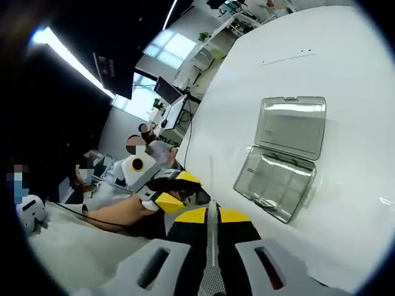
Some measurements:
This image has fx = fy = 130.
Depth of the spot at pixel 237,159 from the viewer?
39.2 cm.

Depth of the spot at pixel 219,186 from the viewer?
41.3 cm.

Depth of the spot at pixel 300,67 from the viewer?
27.8 cm.

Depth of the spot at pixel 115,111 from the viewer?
324.8 cm.

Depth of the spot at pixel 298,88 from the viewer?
27.4 cm.

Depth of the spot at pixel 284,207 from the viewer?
21.9 cm.

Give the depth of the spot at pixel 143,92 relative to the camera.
351.9 cm or so.

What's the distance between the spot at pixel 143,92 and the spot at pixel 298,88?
I get 434.4 cm.

